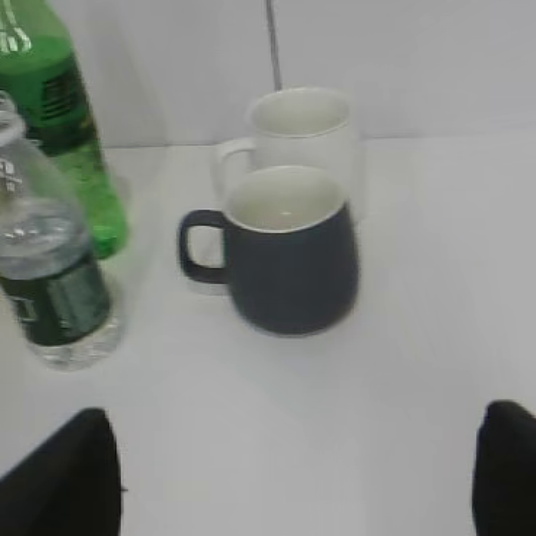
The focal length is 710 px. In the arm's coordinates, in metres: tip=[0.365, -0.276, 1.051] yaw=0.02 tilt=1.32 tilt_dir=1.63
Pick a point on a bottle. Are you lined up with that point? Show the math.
Bottle: pixel (35, 236)
Going straight down, the gripper lands: below the image
Error right in the image ≈ -0.154 m
Error up in the image ≈ 0.254 m
Image right, in the arm's axes = (cos(yaw), sin(yaw)) = (cos(0.02), sin(0.02)) = (1.000, 0.020)
Image up, in the arm's axes = (-sin(yaw), cos(yaw)) = (-0.020, 1.000)
Move = error right * image right + error up * image up = -0.154 * (1.000, 0.020) + 0.254 * (-0.020, 1.000) = (-0.159, 0.251) m
Target = tip + move = (0.365, -0.276) + (-0.159, 0.251) = (0.206, -0.025) m
Length of the move = sqrt((-0.159)^2 + 0.251^2) = 0.297 m
Lined up (within 0.02 m)? 0.297 >= 0.02, so no
